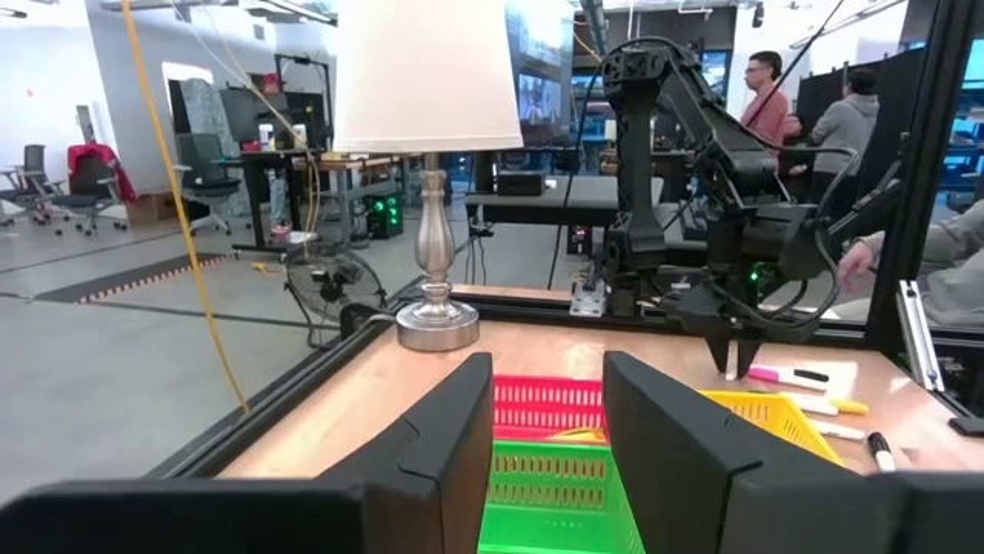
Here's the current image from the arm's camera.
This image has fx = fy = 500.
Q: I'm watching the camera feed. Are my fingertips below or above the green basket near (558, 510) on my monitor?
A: In the photo, the fingertips are above the green basket near (558, 510).
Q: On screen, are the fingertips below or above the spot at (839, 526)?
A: In the photo, the fingertips are above the spot at (839, 526).
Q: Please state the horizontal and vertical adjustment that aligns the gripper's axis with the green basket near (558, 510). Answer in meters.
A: It's 0.041 m right and 0.262 m down.
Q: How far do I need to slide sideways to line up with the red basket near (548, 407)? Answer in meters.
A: Estimate: 0.044 m right.
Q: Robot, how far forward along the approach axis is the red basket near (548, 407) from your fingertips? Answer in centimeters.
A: 36.1 cm along the approach axis.
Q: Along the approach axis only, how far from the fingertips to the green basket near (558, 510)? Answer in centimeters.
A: Roughly 22.5 cm.
